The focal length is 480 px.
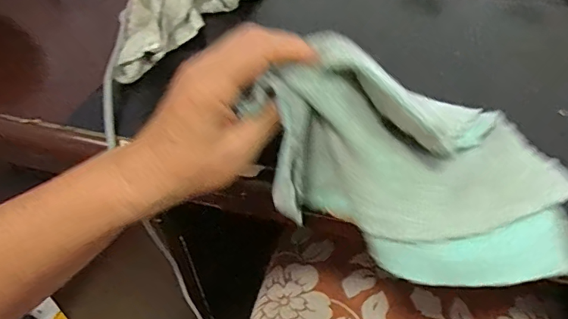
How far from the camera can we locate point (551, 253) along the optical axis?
289 mm

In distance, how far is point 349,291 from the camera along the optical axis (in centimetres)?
58.7

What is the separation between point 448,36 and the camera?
0.62 m

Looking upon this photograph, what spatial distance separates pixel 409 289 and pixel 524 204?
0.30 metres

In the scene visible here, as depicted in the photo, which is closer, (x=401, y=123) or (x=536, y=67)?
(x=401, y=123)

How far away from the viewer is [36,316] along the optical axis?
1.07m

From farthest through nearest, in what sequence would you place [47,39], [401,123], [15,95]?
[47,39], [15,95], [401,123]

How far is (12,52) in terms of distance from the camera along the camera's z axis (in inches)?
25.25

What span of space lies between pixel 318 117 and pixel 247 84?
0.161 feet

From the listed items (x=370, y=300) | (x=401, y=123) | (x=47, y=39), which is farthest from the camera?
(x=47, y=39)

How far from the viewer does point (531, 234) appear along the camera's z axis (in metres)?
0.29

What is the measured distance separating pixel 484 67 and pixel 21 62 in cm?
60.5

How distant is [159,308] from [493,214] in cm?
87.2

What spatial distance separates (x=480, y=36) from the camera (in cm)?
60.5

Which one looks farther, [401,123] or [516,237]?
[516,237]

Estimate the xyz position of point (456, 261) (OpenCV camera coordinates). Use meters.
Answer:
(0.105, 0.062, 0.285)

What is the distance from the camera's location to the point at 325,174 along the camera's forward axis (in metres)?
0.33

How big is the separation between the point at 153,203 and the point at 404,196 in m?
0.15

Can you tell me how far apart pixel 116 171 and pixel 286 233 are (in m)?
0.38

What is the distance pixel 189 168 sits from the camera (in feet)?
0.93

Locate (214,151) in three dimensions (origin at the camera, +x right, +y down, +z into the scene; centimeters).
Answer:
(-4.0, -0.5, 28.1)

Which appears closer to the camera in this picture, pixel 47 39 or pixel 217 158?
pixel 217 158

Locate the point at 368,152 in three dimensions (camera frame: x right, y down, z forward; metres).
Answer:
(0.050, -0.004, 0.280)
